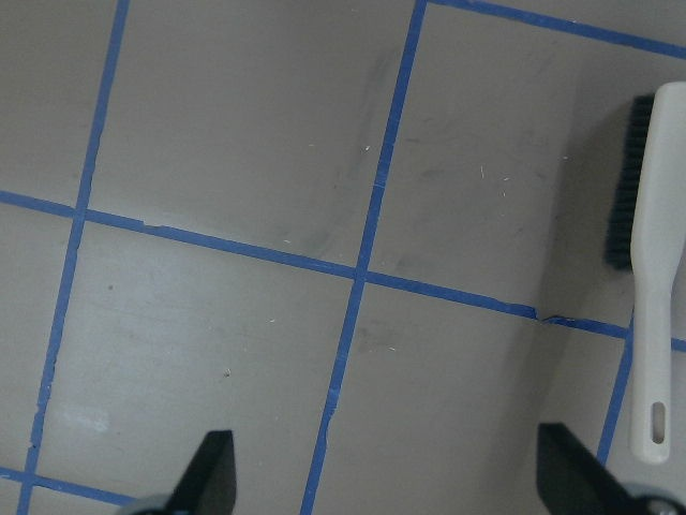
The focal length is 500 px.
The z-distance from the camera to point (664, 330) is 35.5 cm.
From the look of it, point (328, 108) is 41.6 cm from the camera.
The camera sees point (321, 81) at a depth of 41.5 cm.
From the lens, point (640, 420) is about 34.3 cm away.
Point (415, 233) is at a depth of 42.0 cm.
The image puts point (613, 402) at a depth of 42.5 cm.
Looking through the camera, point (470, 385) is about 42.6 cm away.
